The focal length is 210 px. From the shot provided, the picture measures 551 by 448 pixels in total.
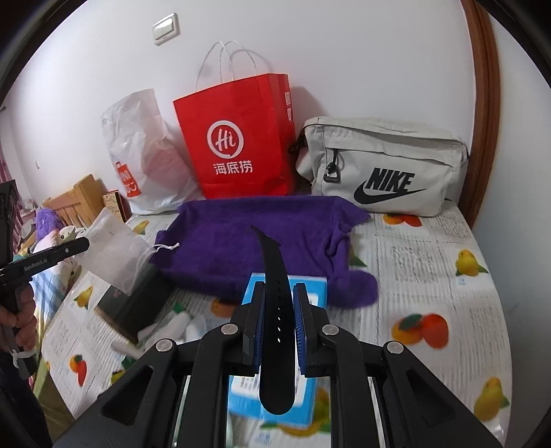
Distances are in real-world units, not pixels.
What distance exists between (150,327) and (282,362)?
0.238 meters

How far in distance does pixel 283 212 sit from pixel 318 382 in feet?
1.016

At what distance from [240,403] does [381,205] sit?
383 millimetres

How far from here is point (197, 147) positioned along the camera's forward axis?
0.424 meters

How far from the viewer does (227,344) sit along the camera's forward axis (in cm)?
6.8

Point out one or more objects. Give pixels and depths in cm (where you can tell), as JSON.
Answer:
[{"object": "dark box", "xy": [138, 300], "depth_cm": 24.1}, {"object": "purple cloth", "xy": [229, 244], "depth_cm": 37.6}, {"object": "blue tissue box", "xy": [310, 293]}, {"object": "black rubber watch strap", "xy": [276, 293], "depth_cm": 11.3}, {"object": "grey Nike pouch", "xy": [382, 169], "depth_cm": 33.5}]

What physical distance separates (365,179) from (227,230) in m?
0.280

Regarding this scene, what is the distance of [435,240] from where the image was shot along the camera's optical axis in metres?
0.316

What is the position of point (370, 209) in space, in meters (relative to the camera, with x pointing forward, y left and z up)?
(0.386, -0.176, 0.048)

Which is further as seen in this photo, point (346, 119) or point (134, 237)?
point (346, 119)

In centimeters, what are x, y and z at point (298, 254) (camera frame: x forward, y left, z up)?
(33.4, -2.9, -3.2)

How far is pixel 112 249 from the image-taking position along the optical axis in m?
0.214

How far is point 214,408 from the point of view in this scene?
0.129 ft

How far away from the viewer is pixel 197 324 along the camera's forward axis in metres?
0.242

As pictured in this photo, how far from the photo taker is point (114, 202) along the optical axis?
0.735 metres

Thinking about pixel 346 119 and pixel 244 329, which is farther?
pixel 346 119

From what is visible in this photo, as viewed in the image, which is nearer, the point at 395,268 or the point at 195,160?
the point at 395,268

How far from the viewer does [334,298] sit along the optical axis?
0.821 feet
